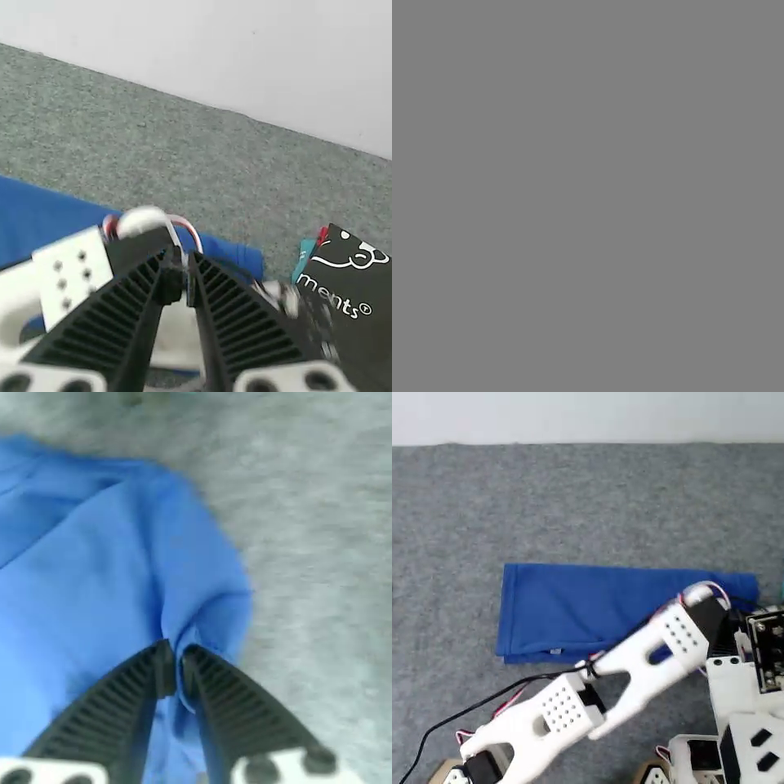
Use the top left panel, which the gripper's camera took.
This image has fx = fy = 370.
**Question:** What distance separates the black shirt at [370, 301] from the camera? No need to be exact.
**Answer:** approximately 37 cm

**Question:** Where along the depth axis is the spot at pixel [154, 271], counting from the camera? No need to be exact.
**Answer:** approximately 12 cm

**Question:** Camera-to-spot at pixel [45, 77] range? No need to be exact.
**Answer:** approximately 53 cm

**Question:** How far does the black shirt at [370, 301] sit from the spot at pixel [129, 140]? No need to be exact.
**Answer:** approximately 34 cm

